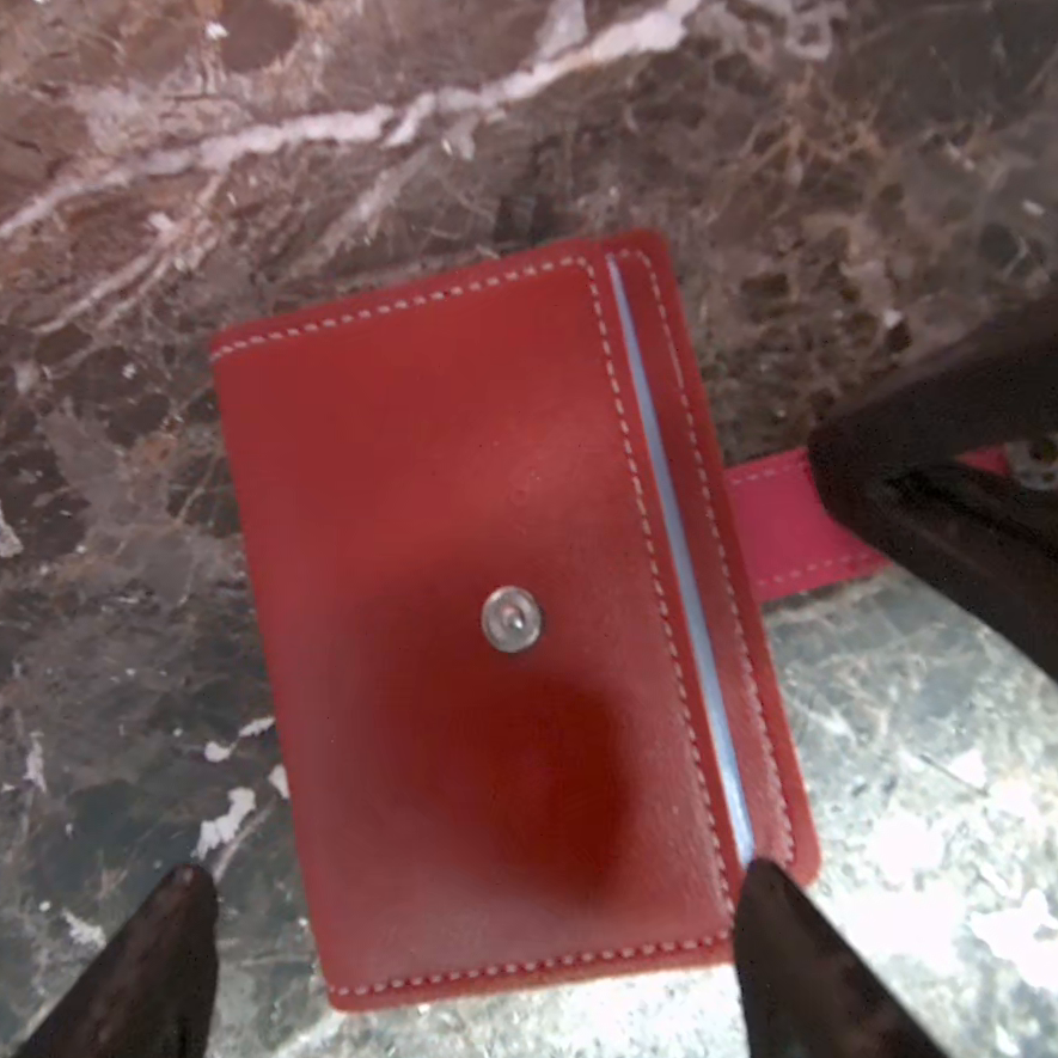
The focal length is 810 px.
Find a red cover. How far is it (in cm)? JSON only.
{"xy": [508, 792], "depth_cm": 12.4}
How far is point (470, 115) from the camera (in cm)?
14.9
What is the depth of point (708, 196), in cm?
14.2
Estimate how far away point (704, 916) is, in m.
0.119
